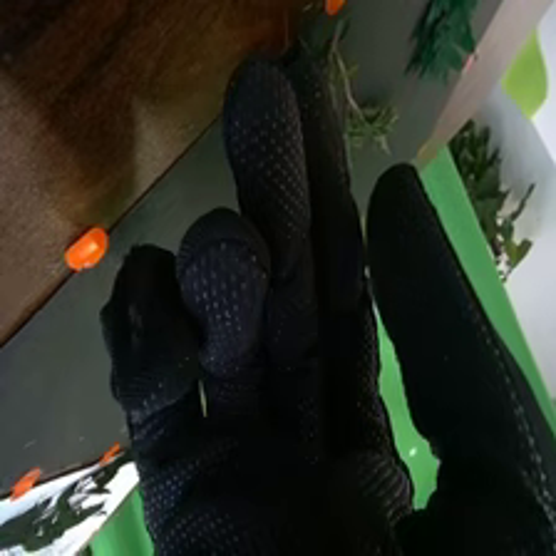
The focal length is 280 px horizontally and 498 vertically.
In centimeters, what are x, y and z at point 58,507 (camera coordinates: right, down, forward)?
(-19.7, 11.5, 24.6)

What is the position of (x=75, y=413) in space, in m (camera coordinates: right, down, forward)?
(-0.129, 0.049, 0.175)

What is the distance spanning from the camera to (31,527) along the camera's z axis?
227 mm

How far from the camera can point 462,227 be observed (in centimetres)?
130.6

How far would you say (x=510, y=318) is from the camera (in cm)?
123.7

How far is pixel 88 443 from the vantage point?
21.4 centimetres

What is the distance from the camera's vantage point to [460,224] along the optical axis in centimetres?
131.0

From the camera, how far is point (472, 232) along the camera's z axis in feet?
4.246

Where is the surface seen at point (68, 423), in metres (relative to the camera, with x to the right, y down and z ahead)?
(-0.135, 0.053, 0.176)

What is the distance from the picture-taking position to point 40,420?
153mm

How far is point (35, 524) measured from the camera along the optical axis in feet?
0.760

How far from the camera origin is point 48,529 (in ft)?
0.861

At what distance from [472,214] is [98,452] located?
1533mm
